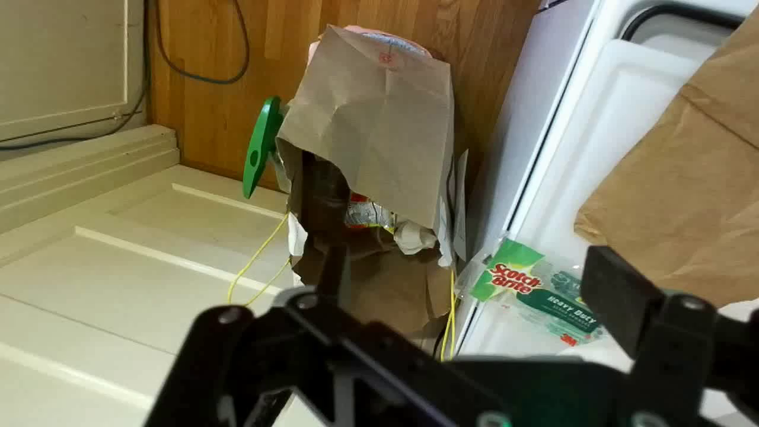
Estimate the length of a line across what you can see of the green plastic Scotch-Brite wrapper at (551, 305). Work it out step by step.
Physical size ≈ 12.4 cm
Opposite edges: (490, 261), (597, 338)
Size in pixels = √((597 - 490)² + (338 - 261)²) = 132 px
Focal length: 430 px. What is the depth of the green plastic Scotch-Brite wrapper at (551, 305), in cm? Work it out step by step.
Distance from the camera = focal length × physical size / size in pixels = 430 × 12.4 / 132 = 40.4 cm
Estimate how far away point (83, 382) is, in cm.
72.6
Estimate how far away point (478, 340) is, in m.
0.45
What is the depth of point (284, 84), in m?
1.39
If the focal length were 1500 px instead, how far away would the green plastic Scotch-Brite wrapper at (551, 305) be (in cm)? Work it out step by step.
Distance from the camera = focal length × physical size / size in pixels = 1500 × 12.4 / 132 = 140.9 cm
